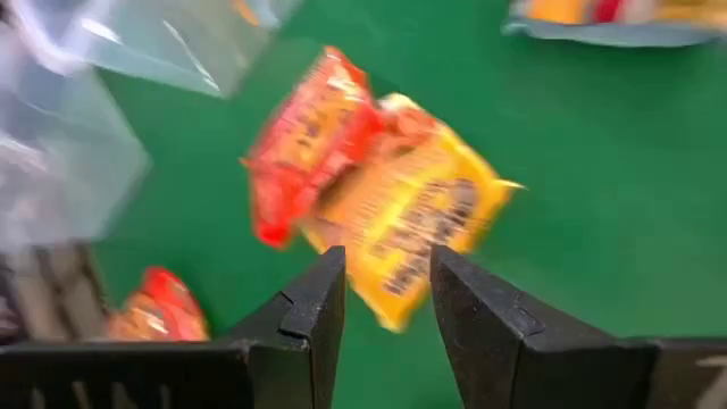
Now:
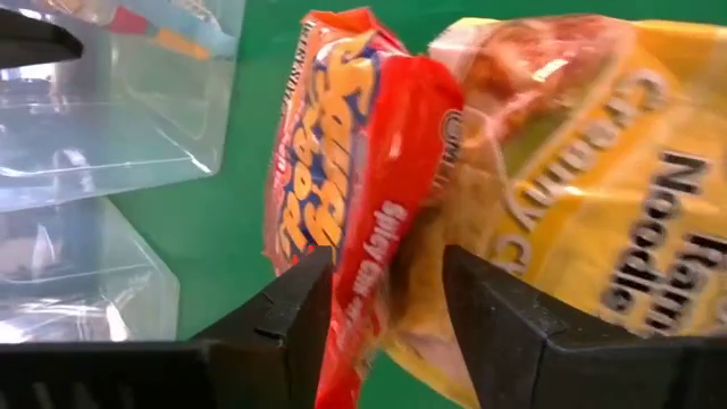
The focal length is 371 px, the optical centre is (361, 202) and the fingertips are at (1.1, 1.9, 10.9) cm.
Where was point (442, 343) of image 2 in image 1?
[339, 227]
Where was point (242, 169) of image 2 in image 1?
[250, 103]
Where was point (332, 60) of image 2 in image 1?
[340, 91]
